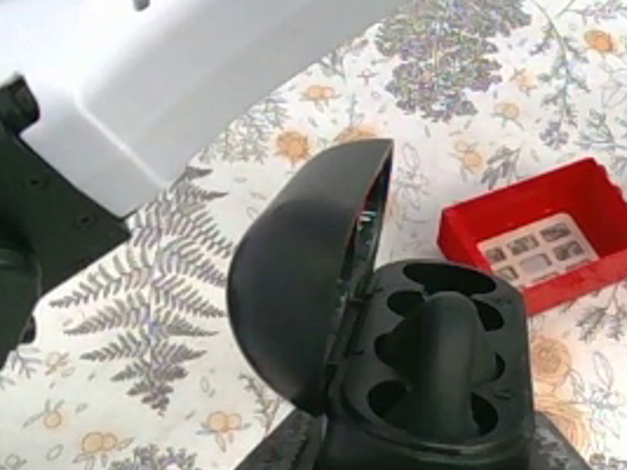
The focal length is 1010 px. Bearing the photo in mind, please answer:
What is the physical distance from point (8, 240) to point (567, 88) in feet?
1.464

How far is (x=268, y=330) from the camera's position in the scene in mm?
108

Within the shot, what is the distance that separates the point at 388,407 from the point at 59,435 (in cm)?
41.6

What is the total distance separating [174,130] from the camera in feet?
0.912

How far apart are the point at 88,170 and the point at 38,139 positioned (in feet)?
0.053

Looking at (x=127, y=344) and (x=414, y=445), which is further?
(x=127, y=344)

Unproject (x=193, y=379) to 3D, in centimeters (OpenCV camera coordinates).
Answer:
(-5.9, 7.4, 51.8)

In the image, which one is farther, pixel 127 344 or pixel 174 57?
pixel 127 344

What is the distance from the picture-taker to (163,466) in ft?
1.607

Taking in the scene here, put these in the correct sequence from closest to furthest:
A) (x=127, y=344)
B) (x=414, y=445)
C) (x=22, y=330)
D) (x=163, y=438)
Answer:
(x=414, y=445) → (x=22, y=330) → (x=163, y=438) → (x=127, y=344)

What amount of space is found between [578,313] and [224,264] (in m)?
0.195

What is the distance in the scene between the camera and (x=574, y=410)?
1.647 feet

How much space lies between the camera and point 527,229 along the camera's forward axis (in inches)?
22.40

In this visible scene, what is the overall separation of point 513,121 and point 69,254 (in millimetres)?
388

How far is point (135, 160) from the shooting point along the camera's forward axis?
276 millimetres

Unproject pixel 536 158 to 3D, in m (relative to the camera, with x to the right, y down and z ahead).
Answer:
(0.135, -0.046, 0.603)

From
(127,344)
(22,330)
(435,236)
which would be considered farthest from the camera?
(435,236)

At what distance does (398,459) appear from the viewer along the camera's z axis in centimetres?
10.3

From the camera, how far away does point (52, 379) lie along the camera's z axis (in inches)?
20.43

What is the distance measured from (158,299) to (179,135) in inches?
10.91

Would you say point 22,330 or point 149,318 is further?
point 149,318

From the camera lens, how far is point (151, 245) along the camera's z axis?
22.34 inches

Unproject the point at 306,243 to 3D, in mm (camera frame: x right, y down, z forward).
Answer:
(0, 1, 115)
